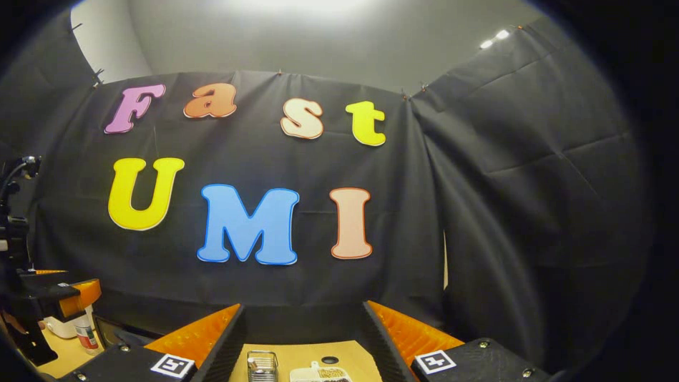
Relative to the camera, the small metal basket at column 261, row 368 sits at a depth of 14.2 inches.
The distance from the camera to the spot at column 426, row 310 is 29.6 inches.
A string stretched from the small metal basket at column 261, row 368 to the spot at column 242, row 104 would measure 41.4 inches.
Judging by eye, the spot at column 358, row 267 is 30.8 inches from the camera.
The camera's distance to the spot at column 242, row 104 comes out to 33.6 inches.
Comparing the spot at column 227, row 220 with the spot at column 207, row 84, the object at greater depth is the spot at column 207, row 84.
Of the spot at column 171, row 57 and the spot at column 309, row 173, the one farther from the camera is the spot at column 171, row 57.
